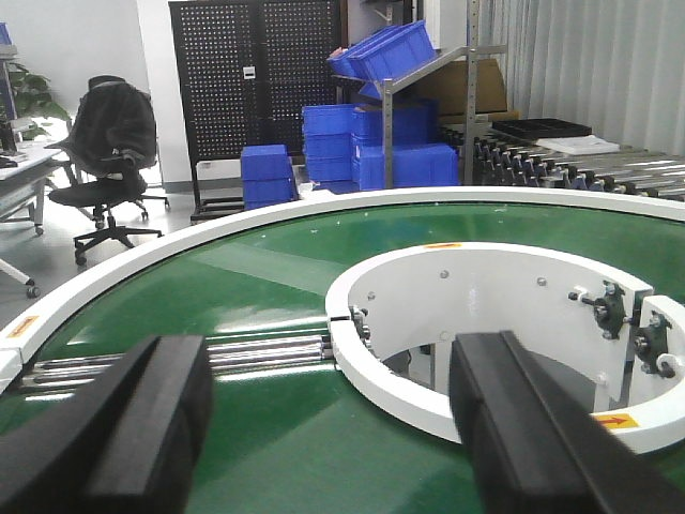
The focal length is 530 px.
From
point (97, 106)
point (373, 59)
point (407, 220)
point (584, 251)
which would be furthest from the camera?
point (97, 106)

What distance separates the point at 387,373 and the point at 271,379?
0.606 feet

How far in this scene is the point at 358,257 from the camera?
4.177 feet

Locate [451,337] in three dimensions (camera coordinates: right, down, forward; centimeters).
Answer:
(27.8, 24.0, 122.0)

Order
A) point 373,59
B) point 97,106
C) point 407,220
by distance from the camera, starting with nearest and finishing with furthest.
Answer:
point 407,220 → point 373,59 → point 97,106

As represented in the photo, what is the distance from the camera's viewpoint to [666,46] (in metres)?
2.483

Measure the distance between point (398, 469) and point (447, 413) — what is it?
0.084m

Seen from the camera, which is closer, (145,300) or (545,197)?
(145,300)

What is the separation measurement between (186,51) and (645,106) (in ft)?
10.777

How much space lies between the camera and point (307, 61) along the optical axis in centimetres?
436.1

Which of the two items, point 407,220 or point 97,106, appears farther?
point 97,106

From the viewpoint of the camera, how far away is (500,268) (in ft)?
3.812

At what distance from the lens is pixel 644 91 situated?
8.706ft

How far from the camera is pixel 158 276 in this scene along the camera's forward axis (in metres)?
1.207

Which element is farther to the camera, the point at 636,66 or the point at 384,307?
the point at 636,66

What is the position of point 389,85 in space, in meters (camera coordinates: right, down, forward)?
(0.266, -0.676, 2.407)

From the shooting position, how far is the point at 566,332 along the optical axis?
3.531 feet

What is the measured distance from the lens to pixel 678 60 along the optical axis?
2.424 m

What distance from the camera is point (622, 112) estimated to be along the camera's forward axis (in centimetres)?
282.6

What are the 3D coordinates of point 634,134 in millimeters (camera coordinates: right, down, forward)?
(1566, -514, 2753)

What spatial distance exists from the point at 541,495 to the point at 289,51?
453.0 cm

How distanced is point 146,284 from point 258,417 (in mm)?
570

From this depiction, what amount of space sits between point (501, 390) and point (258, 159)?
3760mm
